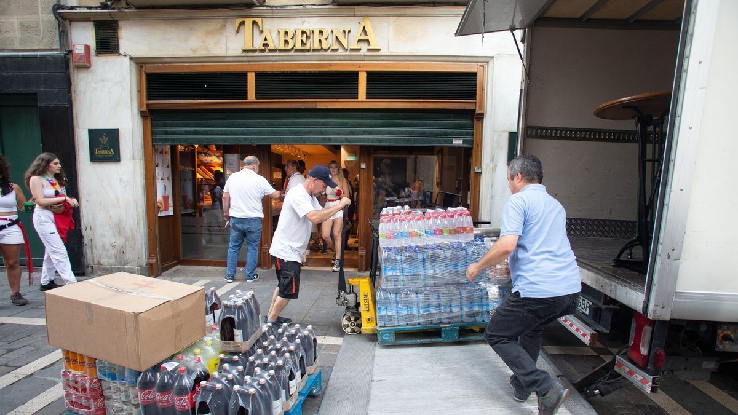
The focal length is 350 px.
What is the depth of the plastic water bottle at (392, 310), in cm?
358.2
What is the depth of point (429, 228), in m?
3.609
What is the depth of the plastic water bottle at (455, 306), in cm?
361.5
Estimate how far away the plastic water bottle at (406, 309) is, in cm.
360.5
